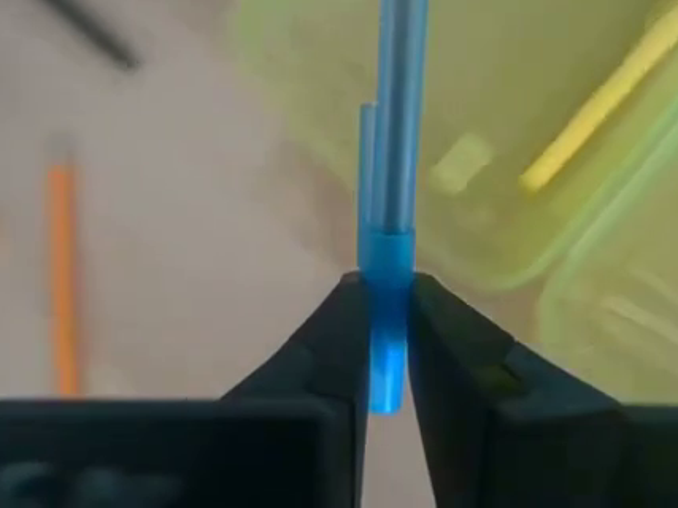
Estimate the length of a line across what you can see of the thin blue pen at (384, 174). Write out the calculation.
True size ≈ 1.0 cm
Opposite edges: (362, 173), (415, 176)
Size in the image = √((415 - 362)² + (176 - 173)²) = 53 px
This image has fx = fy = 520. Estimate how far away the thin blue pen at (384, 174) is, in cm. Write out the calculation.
Depth = focal length × true size / size in the image = 520 × 1.0 / 53 = 9.8 cm
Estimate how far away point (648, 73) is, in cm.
20.5
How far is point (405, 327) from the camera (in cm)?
9.8
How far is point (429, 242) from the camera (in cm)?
20.9
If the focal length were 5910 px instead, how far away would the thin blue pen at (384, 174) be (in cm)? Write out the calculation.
Depth = focal length × true size / size in the image = 5910 × 1.0 / 53 = 111.5 cm
